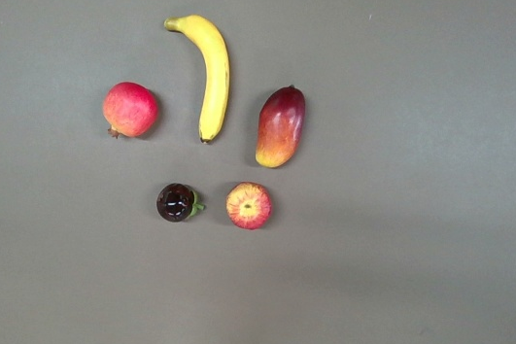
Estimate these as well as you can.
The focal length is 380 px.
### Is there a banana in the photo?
Yes, a banana is present in the photo.

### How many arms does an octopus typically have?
An octopus typically has eight arms.

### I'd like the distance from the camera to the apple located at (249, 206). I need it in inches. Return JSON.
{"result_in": 22.5}

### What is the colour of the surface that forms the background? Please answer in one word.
Grey

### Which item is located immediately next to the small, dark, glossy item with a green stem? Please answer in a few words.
The red and yellow apple

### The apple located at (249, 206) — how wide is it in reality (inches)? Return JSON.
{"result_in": 2.7}

